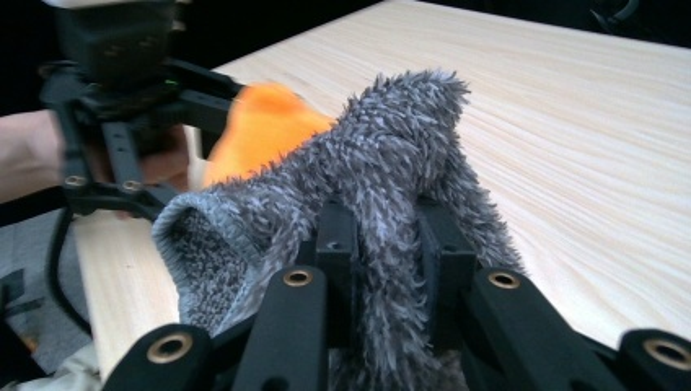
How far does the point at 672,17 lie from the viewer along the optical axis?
136.8cm

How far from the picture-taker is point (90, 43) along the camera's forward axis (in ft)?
0.562

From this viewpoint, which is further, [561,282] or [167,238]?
[561,282]

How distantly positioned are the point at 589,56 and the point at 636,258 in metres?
0.292

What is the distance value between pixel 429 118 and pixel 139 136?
0.179m

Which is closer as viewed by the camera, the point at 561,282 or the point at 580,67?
the point at 561,282

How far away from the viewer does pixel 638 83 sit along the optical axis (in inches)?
13.67

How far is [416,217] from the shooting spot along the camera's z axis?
0.087 meters

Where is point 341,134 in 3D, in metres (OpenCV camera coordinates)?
(-0.001, -0.016, 0.093)

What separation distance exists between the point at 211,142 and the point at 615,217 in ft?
0.894

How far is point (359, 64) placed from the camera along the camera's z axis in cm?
47.5

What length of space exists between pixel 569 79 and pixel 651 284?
25.2 cm

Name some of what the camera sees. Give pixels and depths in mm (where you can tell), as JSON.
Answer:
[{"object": "orange plush", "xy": [264, 126]}, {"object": "sock", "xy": [390, 163], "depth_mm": 90}]

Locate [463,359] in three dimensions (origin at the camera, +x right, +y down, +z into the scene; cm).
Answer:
(2.3, 3.2, 7.0)

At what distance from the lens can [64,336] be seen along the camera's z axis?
102.6 cm

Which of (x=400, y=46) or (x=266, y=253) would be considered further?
(x=400, y=46)

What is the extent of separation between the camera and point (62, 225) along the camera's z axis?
0.317 metres

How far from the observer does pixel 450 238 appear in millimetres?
75
